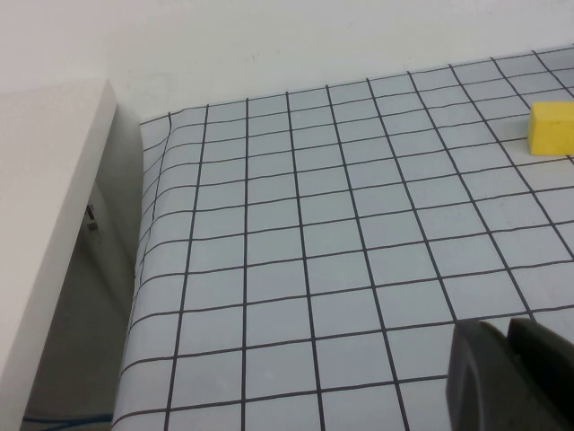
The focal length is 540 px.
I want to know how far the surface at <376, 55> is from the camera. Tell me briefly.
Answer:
73.3 centimeters, roughly.
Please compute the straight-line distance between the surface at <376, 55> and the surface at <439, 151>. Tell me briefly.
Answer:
roughly 20.8 centimeters
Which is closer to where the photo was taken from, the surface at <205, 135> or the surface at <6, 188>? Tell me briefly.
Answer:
It's the surface at <6, 188>.
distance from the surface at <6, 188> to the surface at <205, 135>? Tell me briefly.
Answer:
Looks like 24.2 centimeters.
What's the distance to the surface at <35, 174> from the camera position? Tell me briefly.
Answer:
About 55.9 centimeters from the camera.
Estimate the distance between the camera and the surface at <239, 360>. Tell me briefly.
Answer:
Roughly 40.9 centimeters from the viewpoint.
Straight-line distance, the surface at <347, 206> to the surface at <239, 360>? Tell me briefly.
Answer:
I'd say 20.0 centimeters.
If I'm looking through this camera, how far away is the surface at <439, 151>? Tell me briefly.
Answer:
I'd estimate 59.2 centimeters.
